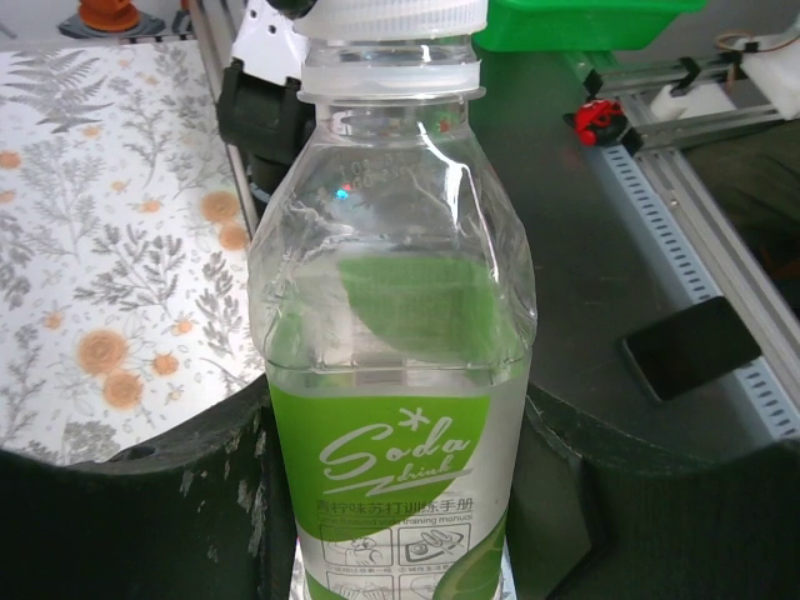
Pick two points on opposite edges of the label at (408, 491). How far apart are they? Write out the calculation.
Actual size ~ 4.5 cm
Edges: (293, 496), (509, 488)
Size in pixels = sqrt((509 - 293)**2 + (496 - 488)**2) = 216 px
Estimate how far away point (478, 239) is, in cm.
8.4
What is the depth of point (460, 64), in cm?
7.8
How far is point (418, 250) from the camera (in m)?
0.081
